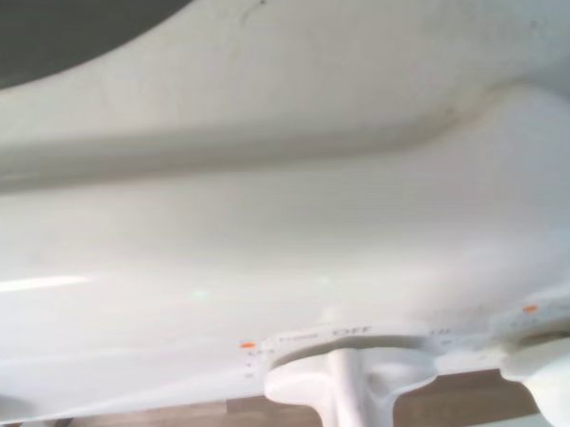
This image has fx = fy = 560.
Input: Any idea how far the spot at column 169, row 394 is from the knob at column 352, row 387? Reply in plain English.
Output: 69 mm
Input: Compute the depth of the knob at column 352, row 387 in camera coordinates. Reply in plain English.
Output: 142 mm, roughly.
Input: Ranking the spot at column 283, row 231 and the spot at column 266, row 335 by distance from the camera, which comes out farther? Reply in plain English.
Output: The spot at column 266, row 335 lies farther out.
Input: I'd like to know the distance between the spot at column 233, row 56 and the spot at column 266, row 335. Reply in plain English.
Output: About 65 mm apart.
